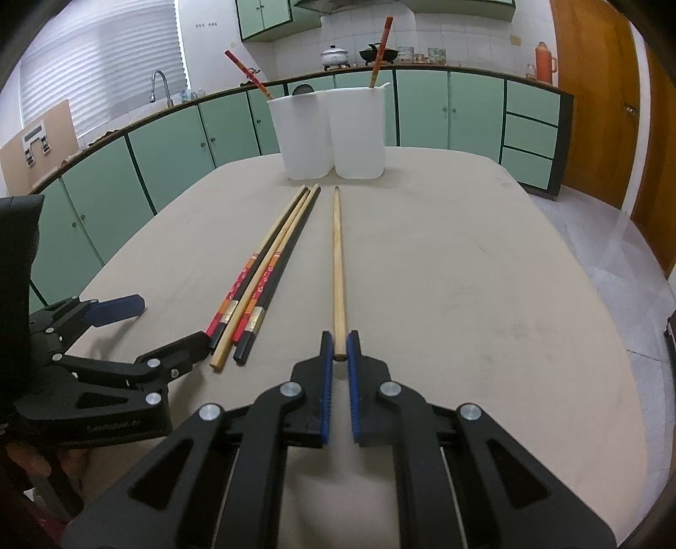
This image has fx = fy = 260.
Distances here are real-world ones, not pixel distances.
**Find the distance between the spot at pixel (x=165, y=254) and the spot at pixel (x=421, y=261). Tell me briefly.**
Estimated: 26.3 centimetres.

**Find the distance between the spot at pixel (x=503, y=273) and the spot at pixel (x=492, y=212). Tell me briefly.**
Estimated: 9.9 centimetres.

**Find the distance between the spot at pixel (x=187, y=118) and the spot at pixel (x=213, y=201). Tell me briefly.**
Estimated: 133.2 centimetres.

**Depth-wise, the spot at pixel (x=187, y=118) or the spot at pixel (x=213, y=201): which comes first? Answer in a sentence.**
The spot at pixel (x=213, y=201) is the nearer one.

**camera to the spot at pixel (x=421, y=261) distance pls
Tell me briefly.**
18.7 centimetres from the camera.

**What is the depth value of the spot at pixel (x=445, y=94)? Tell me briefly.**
Somewhere near 122.8 centimetres.

